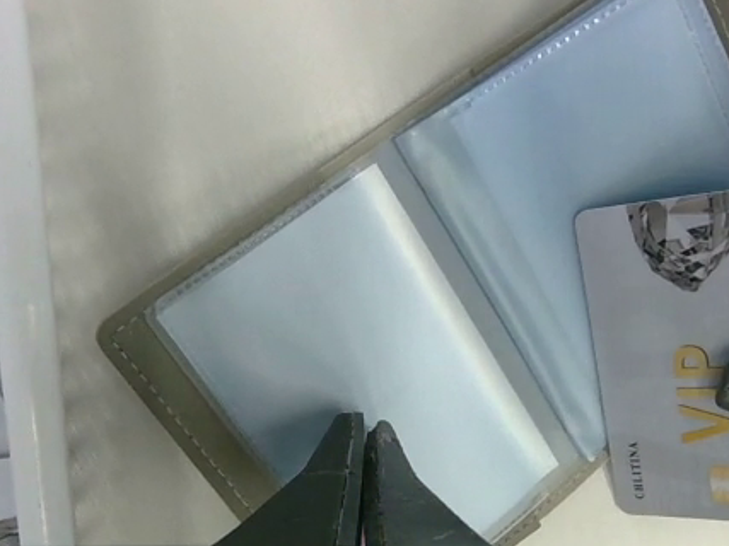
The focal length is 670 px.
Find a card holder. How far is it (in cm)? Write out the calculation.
Location: (410, 296)
Opposite edges: (388, 124), (603, 432)
Span in pixels = sqrt((603 - 388)**2 + (432 - 124)**2) = 376 px
Actual span ~ 9.5 cm
Depth = focal length * actual span / span in pixels = 670 * 9.5 / 376 = 16.9 cm
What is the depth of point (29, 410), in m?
0.101
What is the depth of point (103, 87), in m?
0.136
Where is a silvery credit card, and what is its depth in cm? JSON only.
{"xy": [695, 278], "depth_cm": 14.7}
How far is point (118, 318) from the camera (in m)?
0.142
